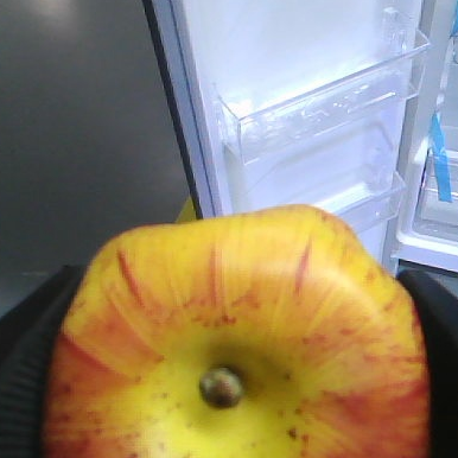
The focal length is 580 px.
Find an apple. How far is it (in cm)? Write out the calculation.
Location: (243, 339)
Opposite edges: (57, 336), (421, 336)
Size in the image = 421 - 57 = 364 px
Real size ~ 5.7 cm
Depth = focal length * real size / size in the image = 580 * 5.7 / 364 = 9.1 cm
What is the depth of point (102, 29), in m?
2.202
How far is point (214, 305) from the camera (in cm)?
9.0
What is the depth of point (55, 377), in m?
0.091
